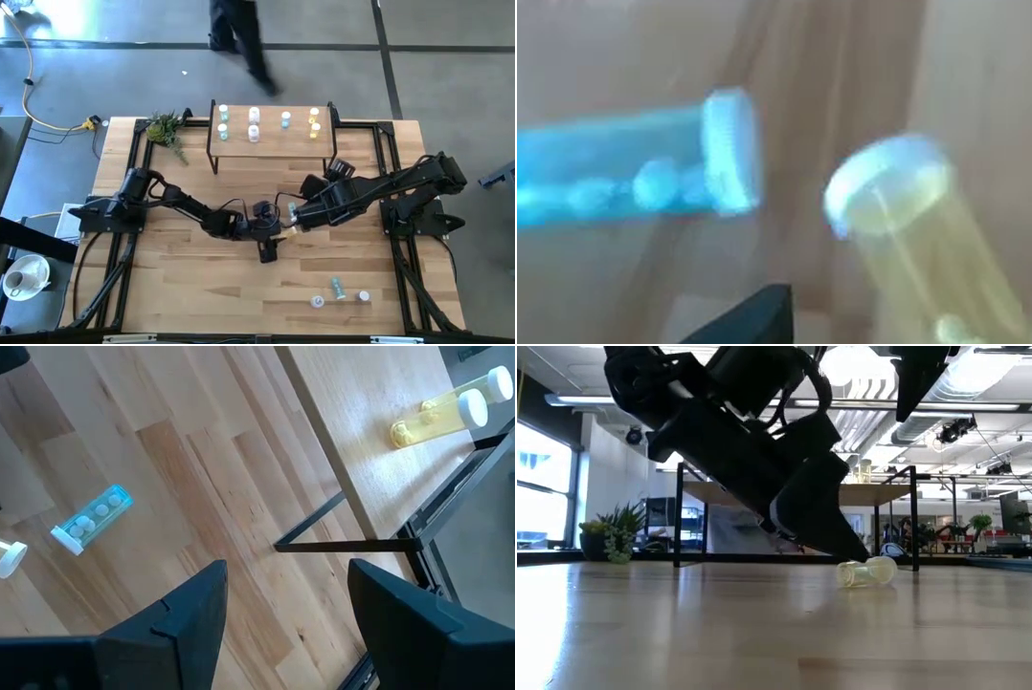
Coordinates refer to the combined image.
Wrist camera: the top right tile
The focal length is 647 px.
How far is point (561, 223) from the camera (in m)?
0.153
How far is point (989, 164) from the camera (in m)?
0.156
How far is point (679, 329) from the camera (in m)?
0.137
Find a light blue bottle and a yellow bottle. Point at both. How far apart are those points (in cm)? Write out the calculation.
Light blue bottle: at (609, 179), depth ≈ 14.7 cm
Yellow bottle: at (947, 332), depth ≈ 13.2 cm
Difference in the image plane ≈ 8.2 cm
Depth difference = 14.7 - 13.2 = 1.5 cm
Straight-line distance = √(difference in the image plane² + depth difference²) = √(8.2² + 1.5²) = 8.3 cm
